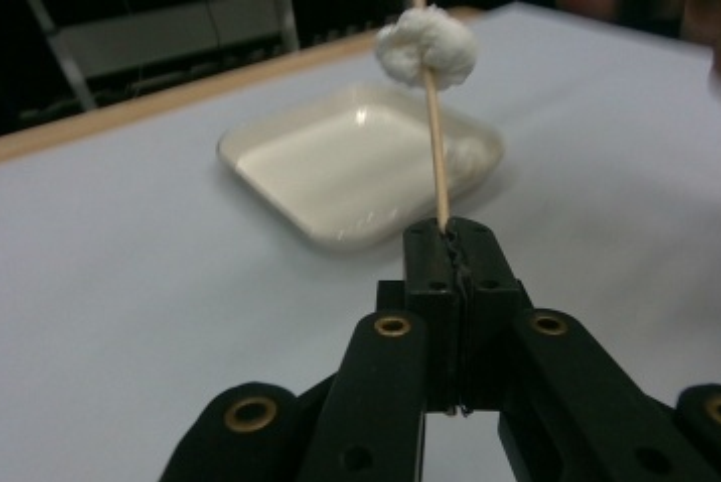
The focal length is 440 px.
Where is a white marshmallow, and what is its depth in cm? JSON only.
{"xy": [429, 39], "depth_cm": 17.0}
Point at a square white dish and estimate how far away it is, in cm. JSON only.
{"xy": [333, 158], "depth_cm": 30.6}
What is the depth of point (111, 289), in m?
0.222
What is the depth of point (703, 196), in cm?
27.3
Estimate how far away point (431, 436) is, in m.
0.165
